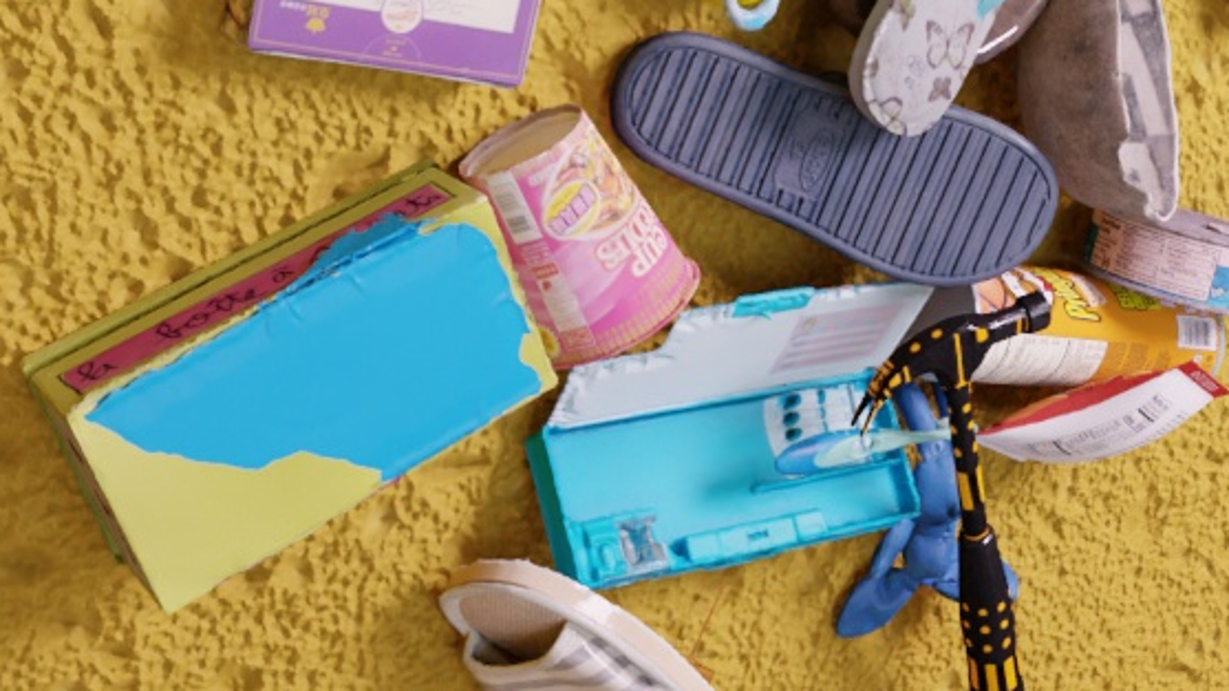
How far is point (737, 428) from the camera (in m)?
1.086
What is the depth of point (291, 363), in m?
0.929
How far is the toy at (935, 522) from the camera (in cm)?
124.3
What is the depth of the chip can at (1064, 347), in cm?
126.0
